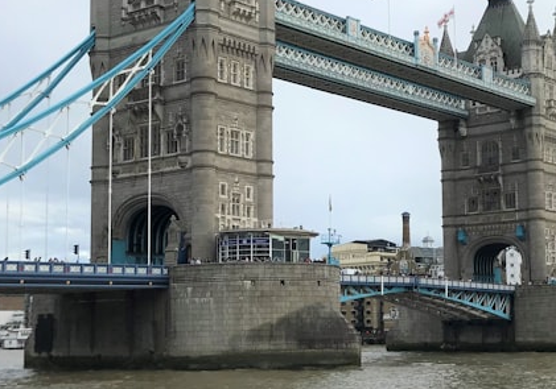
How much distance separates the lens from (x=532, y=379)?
46016 millimetres

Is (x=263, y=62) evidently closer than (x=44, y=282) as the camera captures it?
No

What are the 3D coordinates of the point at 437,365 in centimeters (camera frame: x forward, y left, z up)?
(6009, -912, -980)

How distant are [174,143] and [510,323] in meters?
31.7

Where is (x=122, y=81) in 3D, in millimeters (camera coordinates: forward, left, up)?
(60899, 8758, 6436)

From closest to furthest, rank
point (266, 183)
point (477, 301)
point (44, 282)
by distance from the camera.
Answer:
point (44, 282) < point (266, 183) < point (477, 301)

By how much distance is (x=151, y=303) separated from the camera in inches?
2147

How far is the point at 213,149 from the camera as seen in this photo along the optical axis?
57.7 m

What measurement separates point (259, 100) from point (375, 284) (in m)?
13.4

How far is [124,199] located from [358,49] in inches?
718

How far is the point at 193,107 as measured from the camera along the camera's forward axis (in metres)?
57.9

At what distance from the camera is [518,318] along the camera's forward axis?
76.6m

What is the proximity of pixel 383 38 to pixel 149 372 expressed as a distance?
1204 inches

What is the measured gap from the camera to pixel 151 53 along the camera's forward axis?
59.5 meters

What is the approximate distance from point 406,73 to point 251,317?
28.9 m

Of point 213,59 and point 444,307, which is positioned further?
point 444,307

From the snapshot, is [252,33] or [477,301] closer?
[252,33]

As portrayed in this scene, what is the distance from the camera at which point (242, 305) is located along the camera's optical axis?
51985mm

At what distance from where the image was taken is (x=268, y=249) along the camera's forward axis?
5517cm

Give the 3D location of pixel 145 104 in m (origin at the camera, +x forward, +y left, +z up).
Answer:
(60.89, 7.43, 5.10)

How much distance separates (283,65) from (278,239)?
14001 mm

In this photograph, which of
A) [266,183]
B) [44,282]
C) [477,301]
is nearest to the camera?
[44,282]

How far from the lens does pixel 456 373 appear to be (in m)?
51.4
